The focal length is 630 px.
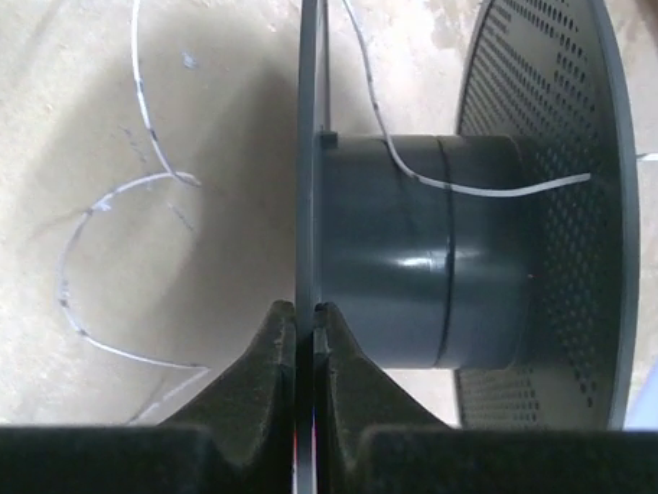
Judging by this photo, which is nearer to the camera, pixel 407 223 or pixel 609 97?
pixel 609 97

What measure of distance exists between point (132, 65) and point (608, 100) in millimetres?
190

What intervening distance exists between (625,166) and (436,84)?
233mm

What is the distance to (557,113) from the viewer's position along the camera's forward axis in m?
0.15

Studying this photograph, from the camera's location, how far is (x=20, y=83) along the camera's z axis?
23.1 centimetres

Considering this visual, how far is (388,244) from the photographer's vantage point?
0.18 metres

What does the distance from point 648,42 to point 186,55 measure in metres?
0.35

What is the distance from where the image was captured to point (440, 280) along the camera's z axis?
178 millimetres

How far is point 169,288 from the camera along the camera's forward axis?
11.06 inches

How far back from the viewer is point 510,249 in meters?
0.17

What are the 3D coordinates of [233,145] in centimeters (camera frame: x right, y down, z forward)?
(-4.4, -4.6, 28.5)

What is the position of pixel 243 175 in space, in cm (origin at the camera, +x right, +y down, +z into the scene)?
(-4.0, -3.3, 29.1)

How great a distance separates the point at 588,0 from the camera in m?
0.14

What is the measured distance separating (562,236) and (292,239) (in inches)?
7.03

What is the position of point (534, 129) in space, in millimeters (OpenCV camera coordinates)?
(55, -32, 170)

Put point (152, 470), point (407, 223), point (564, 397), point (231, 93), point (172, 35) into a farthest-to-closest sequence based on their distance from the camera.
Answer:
point (231, 93) > point (172, 35) > point (407, 223) > point (564, 397) > point (152, 470)

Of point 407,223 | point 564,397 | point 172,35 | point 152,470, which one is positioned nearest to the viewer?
point 152,470

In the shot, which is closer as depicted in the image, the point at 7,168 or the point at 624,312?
the point at 624,312

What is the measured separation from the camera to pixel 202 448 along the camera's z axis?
0.117 ft

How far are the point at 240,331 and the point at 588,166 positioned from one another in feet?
0.67

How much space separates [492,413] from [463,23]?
0.756 feet

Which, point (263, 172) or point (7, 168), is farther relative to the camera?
point (263, 172)

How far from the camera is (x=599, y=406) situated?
0.431 ft
